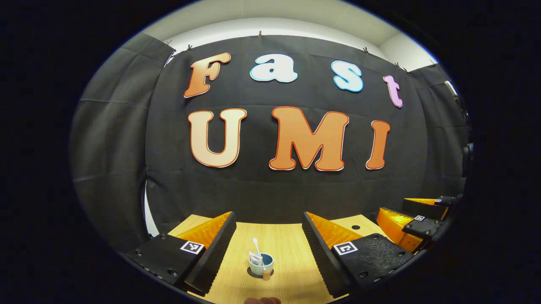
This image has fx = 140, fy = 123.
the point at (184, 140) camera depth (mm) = 643
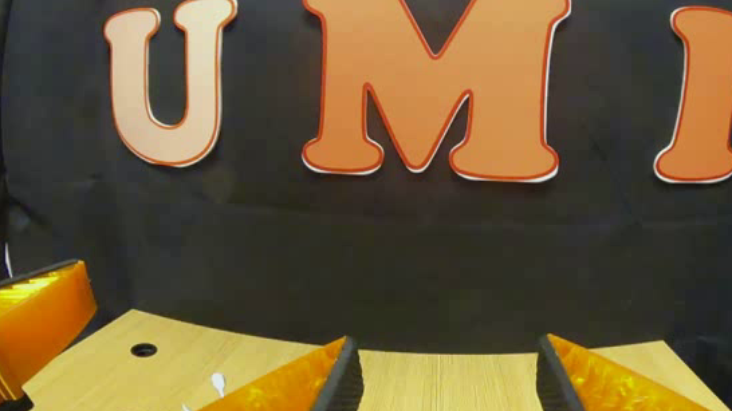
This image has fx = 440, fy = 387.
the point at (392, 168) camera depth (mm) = 529
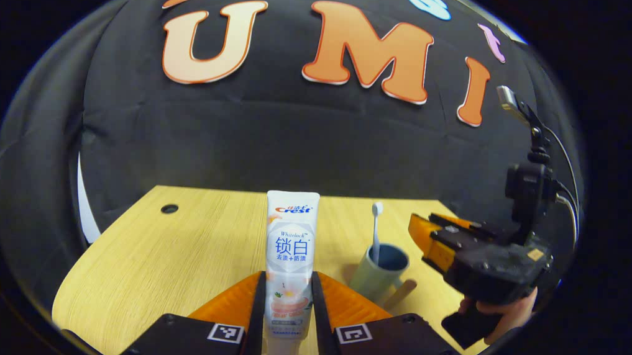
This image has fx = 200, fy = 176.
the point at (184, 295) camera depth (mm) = 234
